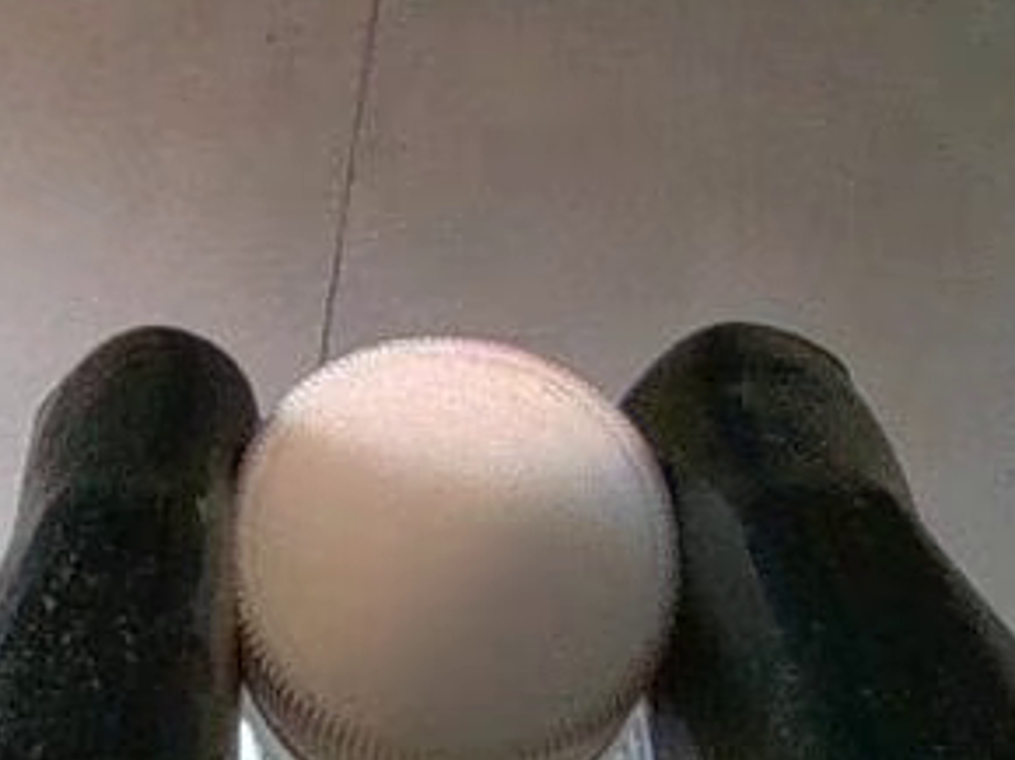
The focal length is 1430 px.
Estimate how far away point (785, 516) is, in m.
0.077
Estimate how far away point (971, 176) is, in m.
0.678
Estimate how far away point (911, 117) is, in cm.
67.8
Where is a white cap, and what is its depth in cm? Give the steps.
Location: (456, 548)
Endpoints: (239, 579), (673, 579)
Size in the image = 673 - 239 = 434 px
True size ≈ 2.6 cm
Depth = focal length · true size / size in the image = 1430 · 2.6 / 434 = 8.6 cm
